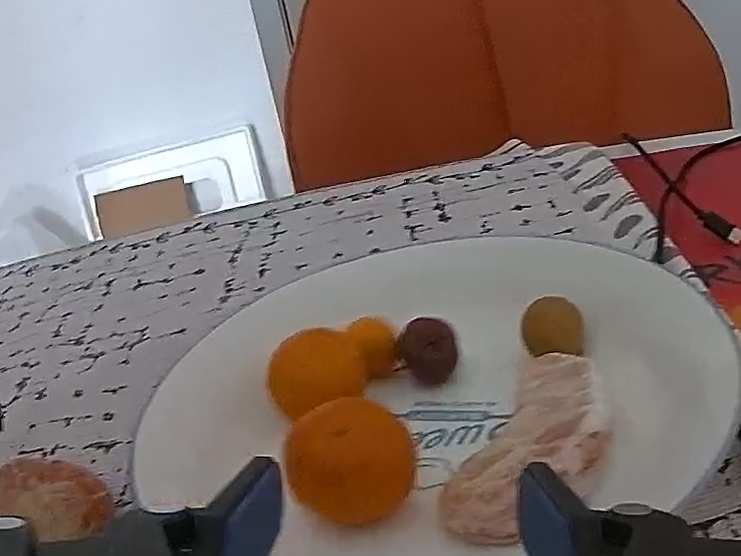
With sorted(objs, key=lambda o: o.x), would the brownish-yellow fruit @ column 554, row 325 appear before or after a detection at the image's centre column?
Answer: after
To slide the brownish-yellow fruit @ column 554, row 325 toward the centre of the photo, which side of it should you push on, left or right?
Answer: right
If your eyes travel up the frame, which of the brownish-yellow fruit @ column 554, row 325 or the small orange fruit @ column 350, row 451 is the final one they meet?
Answer: the brownish-yellow fruit
